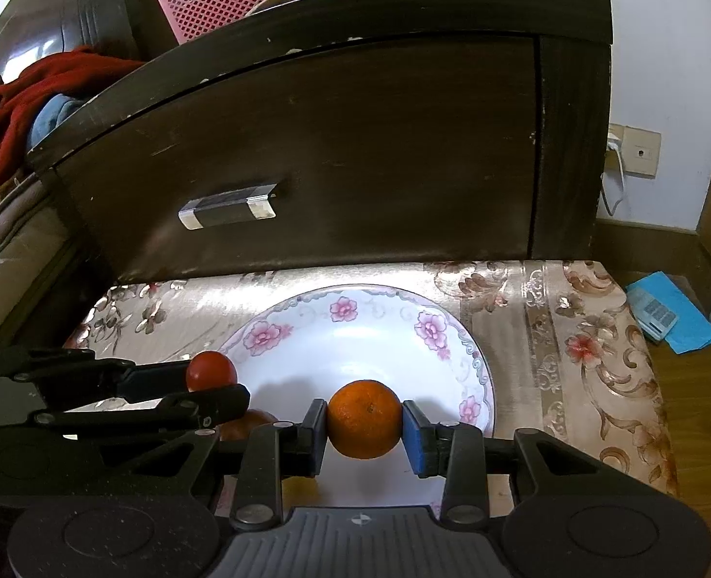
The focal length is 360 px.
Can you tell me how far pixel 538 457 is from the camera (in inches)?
2.64

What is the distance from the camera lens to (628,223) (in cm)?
54.8

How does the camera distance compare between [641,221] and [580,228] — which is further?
[641,221]

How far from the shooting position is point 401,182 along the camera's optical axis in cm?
23.3

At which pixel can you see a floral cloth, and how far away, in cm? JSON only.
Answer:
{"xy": [579, 329], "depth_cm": 20.6}

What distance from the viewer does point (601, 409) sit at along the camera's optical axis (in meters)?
0.16

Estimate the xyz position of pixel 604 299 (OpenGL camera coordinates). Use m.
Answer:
(0.182, -0.004, -0.217)

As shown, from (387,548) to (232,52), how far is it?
10.01 inches

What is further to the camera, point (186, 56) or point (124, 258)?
point (124, 258)

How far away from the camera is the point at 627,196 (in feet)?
1.72

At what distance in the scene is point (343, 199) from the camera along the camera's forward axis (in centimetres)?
25.2

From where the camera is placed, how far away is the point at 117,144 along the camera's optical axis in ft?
0.82

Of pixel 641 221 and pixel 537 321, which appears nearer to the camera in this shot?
pixel 537 321

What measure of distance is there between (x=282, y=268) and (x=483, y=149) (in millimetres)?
191

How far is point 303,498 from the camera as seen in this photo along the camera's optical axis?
0.496ft

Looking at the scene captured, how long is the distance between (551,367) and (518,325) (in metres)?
0.04

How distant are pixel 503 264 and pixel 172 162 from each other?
0.27 meters

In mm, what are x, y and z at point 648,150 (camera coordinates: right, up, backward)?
(523, 268, -454)

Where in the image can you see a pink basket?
(211, 3)
